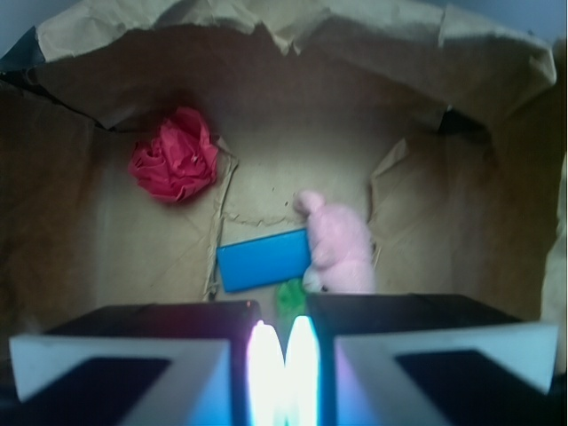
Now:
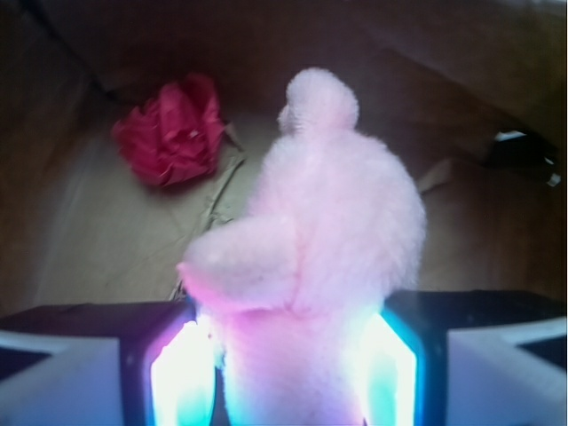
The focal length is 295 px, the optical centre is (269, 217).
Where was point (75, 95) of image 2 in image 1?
[86, 140]
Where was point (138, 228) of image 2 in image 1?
[164, 237]
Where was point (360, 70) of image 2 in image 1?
[321, 73]
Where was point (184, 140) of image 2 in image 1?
[187, 164]
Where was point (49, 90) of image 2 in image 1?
[65, 144]
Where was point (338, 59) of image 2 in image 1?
[300, 68]
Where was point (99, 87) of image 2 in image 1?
[102, 126]
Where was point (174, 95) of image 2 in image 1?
[171, 133]
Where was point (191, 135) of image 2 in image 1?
[192, 159]
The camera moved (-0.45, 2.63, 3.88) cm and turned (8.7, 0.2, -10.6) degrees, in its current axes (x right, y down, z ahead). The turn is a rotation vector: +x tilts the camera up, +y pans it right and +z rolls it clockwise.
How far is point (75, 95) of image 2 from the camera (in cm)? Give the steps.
In image 1: (86, 140)
Lens distortion: too large to triangulate
Depth by eye ≈ 16.3 cm
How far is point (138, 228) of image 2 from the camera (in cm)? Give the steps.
In image 1: (164, 237)
Lens distortion: small
Without the rotation = (164, 237) rotated by (-8.7, -0.2, 10.6) degrees = (155, 262)
Parallax in y = 262 - 228 = 34 px
Pixels from centre = 262 - 217 = 45 px
Depth = (focal length × move down - pixels from centre × move ahead) / parallax = (295 × 2.63 - 45 × 3.88) / 34 = (775.85 - 174.6) / 34 = 601.25 / 34 = 17.7 cm
